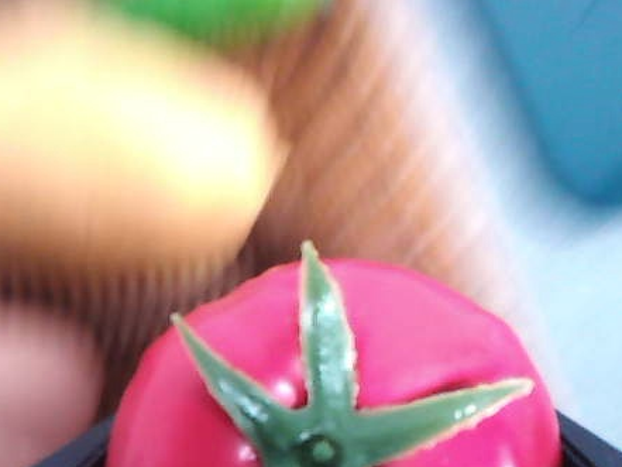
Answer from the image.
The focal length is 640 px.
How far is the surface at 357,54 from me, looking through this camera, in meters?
0.217 meters
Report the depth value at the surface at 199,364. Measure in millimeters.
99 millimeters
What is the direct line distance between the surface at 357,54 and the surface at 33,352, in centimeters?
13.7 centimeters
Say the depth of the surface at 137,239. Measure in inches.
7.5 inches
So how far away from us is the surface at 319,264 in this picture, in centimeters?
11.1 centimeters
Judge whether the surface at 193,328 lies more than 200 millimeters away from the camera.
Nope
